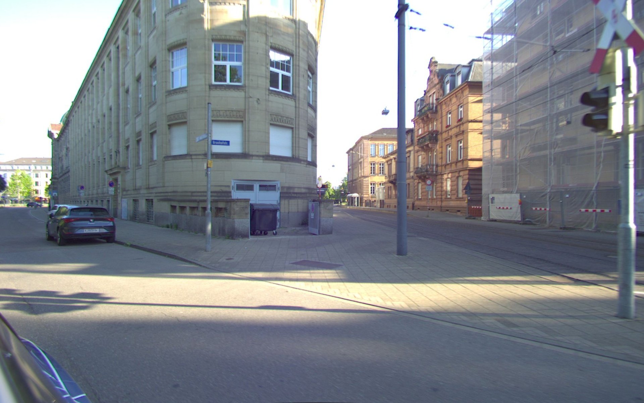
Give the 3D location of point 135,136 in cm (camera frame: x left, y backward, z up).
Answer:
(1313, -2424, 447)

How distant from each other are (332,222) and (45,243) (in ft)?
38.6

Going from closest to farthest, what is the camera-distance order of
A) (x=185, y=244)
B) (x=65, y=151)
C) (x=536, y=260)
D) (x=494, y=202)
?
(x=536, y=260), (x=185, y=244), (x=494, y=202), (x=65, y=151)

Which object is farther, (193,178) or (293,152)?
(293,152)

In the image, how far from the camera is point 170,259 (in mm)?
9581

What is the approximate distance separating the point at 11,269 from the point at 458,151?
34.4m

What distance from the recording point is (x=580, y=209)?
1906 centimetres

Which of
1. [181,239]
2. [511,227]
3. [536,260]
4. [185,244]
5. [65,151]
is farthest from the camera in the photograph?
[65,151]

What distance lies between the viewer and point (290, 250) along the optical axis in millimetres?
10751

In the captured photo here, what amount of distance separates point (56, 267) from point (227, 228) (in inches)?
212

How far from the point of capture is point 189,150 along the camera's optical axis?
18.1 metres

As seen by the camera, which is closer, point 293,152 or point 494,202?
point 293,152

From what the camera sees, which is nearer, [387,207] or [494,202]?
[494,202]

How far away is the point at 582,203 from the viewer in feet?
62.1

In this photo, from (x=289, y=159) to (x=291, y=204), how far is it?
2675 mm

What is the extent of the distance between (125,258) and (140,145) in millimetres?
16789

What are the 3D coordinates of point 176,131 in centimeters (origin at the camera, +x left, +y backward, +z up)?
(803, -1914, 381)

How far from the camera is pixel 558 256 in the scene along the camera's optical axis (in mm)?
8814

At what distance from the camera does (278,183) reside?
18964 millimetres

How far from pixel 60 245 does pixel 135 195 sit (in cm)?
1248

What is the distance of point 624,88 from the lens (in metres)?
4.16

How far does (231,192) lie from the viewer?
1796 centimetres

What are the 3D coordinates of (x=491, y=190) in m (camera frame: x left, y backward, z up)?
(-13.02, -24.90, 0.69)
